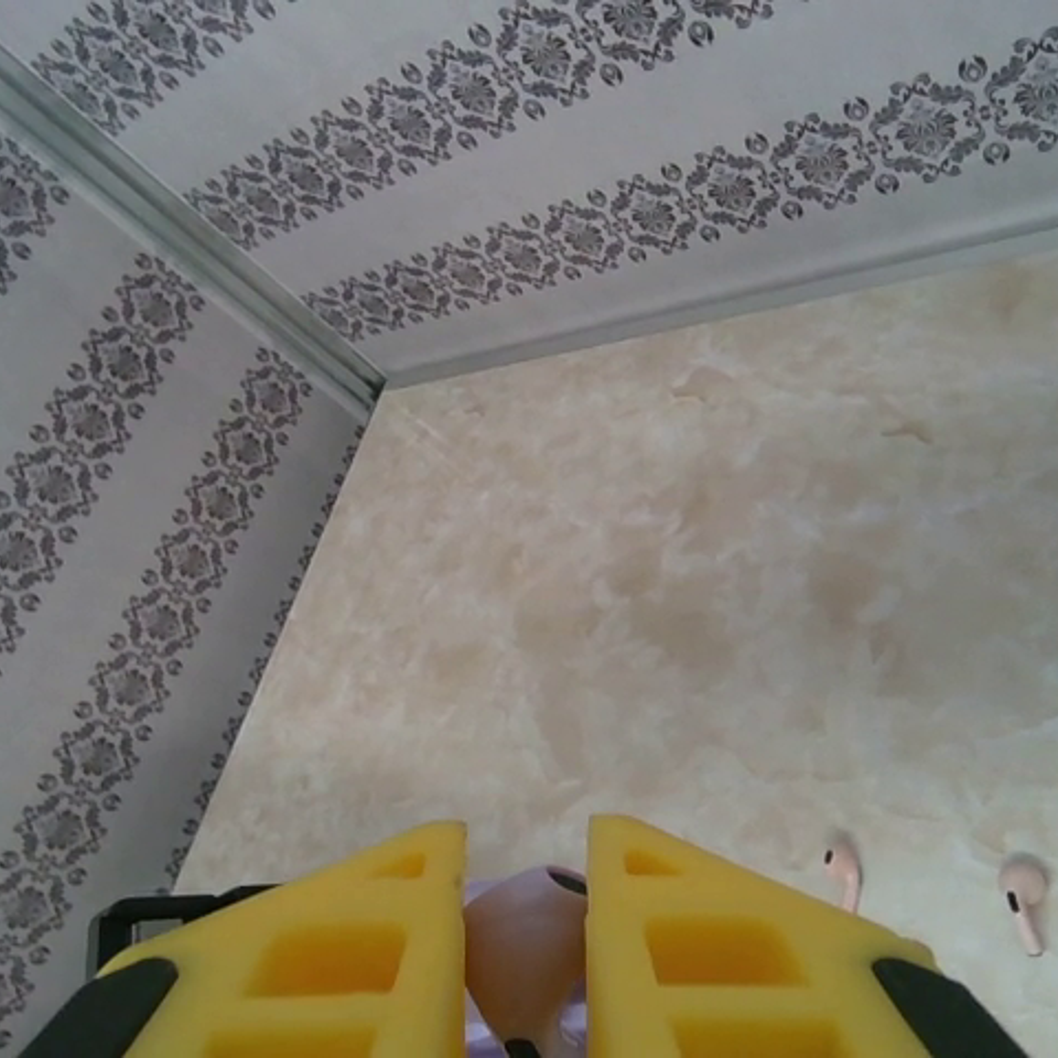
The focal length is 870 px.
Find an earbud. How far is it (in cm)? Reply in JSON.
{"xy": [1019, 880], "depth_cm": 34.2}
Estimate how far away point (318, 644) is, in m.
0.715
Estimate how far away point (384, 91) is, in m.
0.574
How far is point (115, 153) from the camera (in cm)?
70.3
